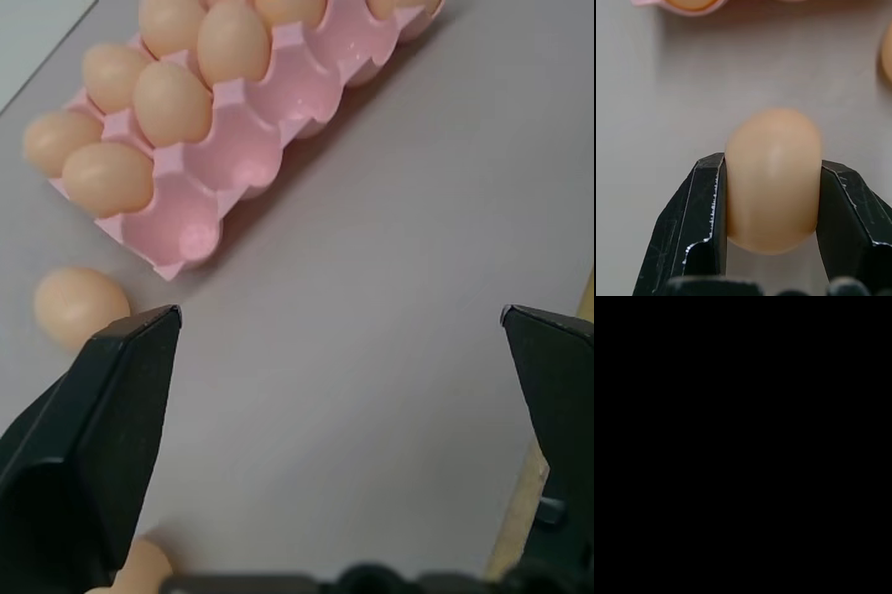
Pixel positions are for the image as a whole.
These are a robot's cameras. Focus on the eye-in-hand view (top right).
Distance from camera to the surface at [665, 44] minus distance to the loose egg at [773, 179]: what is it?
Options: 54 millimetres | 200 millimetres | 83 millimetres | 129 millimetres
54 millimetres
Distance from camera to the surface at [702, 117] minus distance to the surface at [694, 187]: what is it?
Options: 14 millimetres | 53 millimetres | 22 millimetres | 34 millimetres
53 millimetres
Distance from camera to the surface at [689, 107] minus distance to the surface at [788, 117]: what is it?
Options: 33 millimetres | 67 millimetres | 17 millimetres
33 millimetres
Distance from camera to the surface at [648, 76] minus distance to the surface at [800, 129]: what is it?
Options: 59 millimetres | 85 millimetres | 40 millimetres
40 millimetres
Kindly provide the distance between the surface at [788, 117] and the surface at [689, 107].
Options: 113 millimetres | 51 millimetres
51 millimetres
